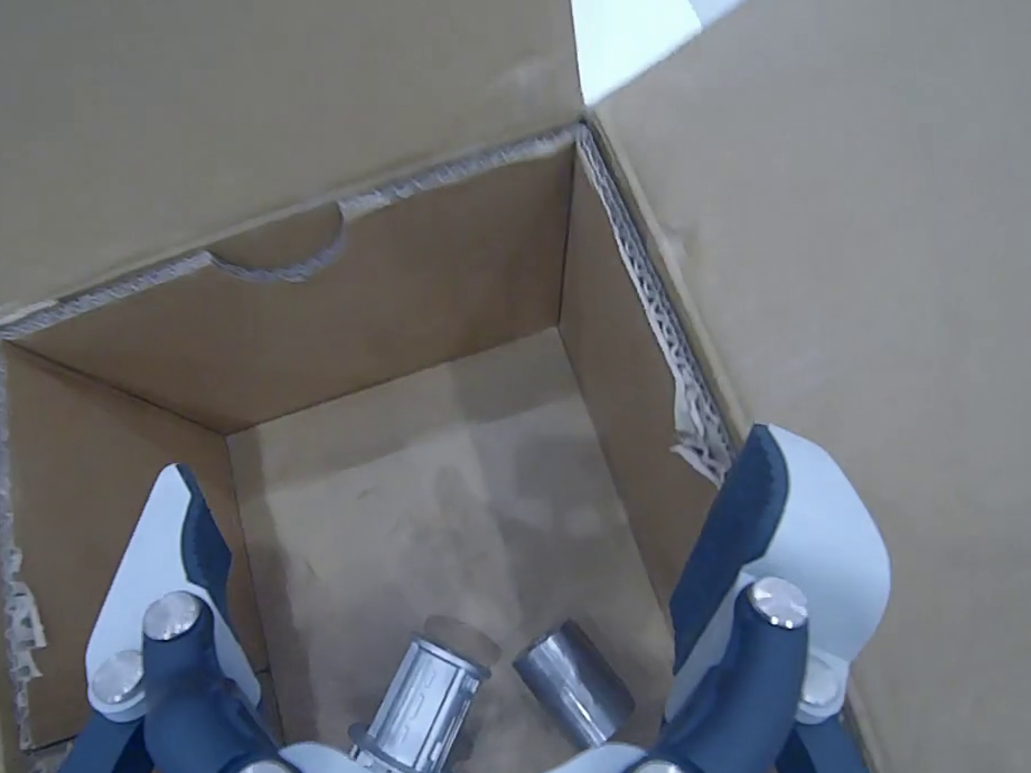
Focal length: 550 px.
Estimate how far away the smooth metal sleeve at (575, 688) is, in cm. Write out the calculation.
Physical span: about 3.5 cm
Edges: (547, 710), (608, 663)
Apparent span = sqrt((608 - 547)^2 + (710 - 663)^2) = 77 px
Depth = focal length * physical span / apparent span = 550 * 3.5 / 77 = 25.0 cm
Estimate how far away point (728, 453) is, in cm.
14.7
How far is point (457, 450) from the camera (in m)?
0.312
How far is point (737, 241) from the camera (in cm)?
15.3
